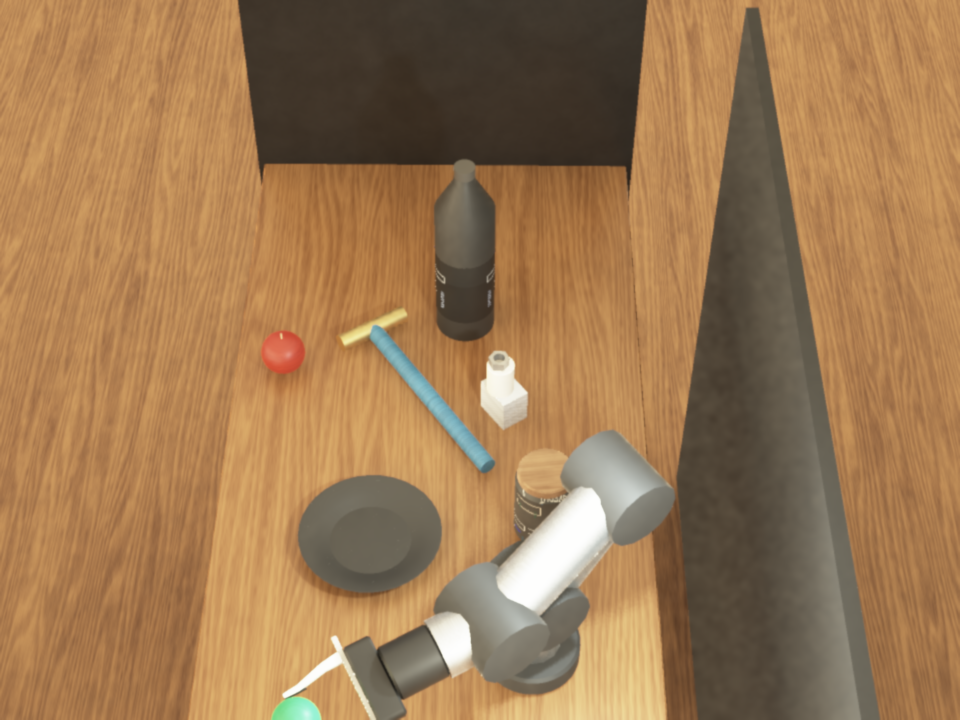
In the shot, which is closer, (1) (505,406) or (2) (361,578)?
(2) (361,578)

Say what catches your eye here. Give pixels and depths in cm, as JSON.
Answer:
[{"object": "cylinder", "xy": [500, 381], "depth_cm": 233.9}, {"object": "plate", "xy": [369, 533], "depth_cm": 227.3}]

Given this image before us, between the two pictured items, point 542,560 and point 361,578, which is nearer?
point 542,560

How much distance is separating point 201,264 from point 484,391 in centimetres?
161.0

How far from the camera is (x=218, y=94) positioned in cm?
425.0

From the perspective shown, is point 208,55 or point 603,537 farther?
point 208,55

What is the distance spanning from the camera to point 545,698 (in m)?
2.11

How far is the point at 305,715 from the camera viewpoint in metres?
1.89

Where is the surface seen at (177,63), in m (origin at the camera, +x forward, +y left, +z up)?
(4.333, 0.785, 0.769)

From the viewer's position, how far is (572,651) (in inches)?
83.24

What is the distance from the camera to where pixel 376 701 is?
6.233ft

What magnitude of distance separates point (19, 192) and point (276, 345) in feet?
5.94

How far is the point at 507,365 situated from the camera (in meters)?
2.33

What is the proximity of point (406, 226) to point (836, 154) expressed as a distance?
176.1 cm

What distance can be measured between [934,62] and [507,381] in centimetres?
244.1

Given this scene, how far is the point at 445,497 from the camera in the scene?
7.608 feet

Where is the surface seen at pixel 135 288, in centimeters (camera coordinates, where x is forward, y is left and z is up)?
(379.3, 78.3, 16.2)

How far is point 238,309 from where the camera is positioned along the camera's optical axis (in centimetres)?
375.0
